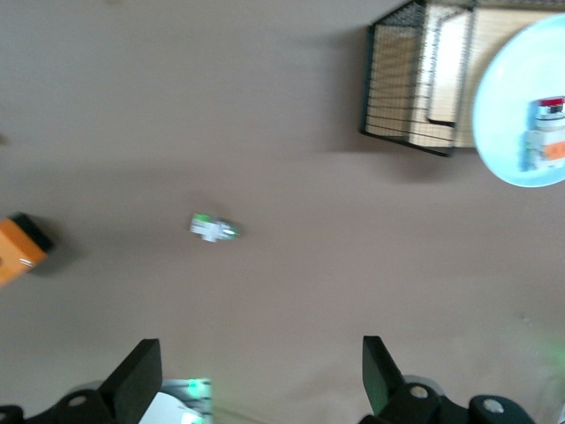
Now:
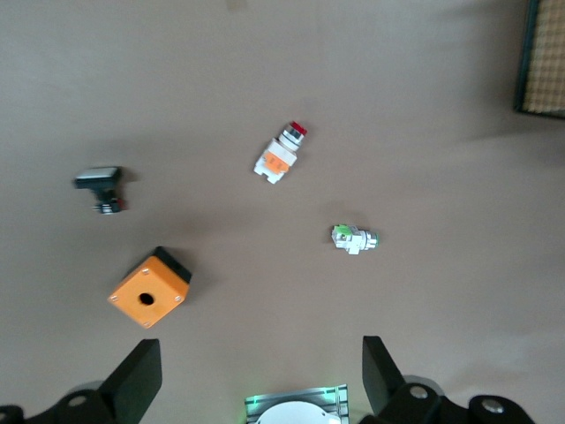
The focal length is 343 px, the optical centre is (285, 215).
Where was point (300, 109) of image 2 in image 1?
[169, 101]
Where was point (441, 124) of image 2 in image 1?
[297, 135]
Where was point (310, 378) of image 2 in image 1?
[171, 368]
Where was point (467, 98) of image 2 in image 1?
[319, 115]
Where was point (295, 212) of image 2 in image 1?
[161, 197]
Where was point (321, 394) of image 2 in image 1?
[185, 387]
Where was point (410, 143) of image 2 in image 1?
[269, 147]
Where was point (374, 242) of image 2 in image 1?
[229, 232]
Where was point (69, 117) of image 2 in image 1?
out of view
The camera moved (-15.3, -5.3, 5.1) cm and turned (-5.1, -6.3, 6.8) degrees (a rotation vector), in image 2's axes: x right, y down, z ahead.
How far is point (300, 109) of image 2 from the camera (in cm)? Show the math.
Match in image 1: (169, 101)
Lens distortion: small
With the camera's turn undone = (169, 101) rotated by (5.1, 6.3, -6.8) degrees = (192, 83)
Parallax in x = 192 - 300 = -108 px
Pixels from centre = 192 - 285 = -93 px
Depth = (focal length * move right - pixels from centre * move ahead) / parallax = (343 * (-15.3) - (-93) * 5.1) / (-108) = (-5247.9 - (-474.3)) / (-108) = -4773.6 / (-108) = 44.2 cm
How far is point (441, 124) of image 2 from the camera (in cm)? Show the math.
Match in image 1: (297, 135)
Lens distortion: small
With the camera's turn undone = (297, 135) rotated by (5.1, 6.3, -6.8) degrees = (324, 98)
Parallax in x = 324 - 441 = -117 px
Pixels from centre = 324 - 285 = 39 px
Depth = (focal length * move right - pixels from centre * move ahead) / parallax = (343 * (-15.3) - 39 * 5.1) / (-117) = (-5247.9 - 198.9) / (-117) = -5446.8 / (-117) = 46.6 cm
